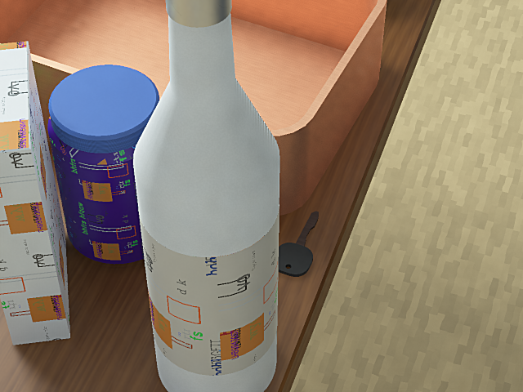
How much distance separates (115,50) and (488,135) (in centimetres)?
107.3

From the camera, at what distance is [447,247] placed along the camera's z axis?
5.679 ft

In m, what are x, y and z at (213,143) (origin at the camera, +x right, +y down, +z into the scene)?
(-0.023, -0.025, 0.560)

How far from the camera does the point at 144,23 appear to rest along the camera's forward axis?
95.9 cm

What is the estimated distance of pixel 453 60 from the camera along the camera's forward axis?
2.015 meters

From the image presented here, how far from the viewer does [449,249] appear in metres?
1.729

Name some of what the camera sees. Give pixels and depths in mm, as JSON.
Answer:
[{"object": "jar", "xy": [100, 158], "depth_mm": 711}, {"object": "box", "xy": [29, 211], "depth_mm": 655}]

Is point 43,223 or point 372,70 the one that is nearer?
point 43,223

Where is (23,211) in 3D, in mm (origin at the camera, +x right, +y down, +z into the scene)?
(-135, 9, 654)

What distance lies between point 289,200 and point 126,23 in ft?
0.806

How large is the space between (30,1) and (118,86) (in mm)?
266

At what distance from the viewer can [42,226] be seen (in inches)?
26.22

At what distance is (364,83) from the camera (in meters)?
0.871

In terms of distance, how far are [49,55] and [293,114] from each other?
20.7 cm

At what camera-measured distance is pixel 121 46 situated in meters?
0.939

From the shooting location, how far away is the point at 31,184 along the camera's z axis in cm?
64.0

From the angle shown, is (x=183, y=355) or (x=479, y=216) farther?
(x=479, y=216)

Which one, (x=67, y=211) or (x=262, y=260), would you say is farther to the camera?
(x=67, y=211)
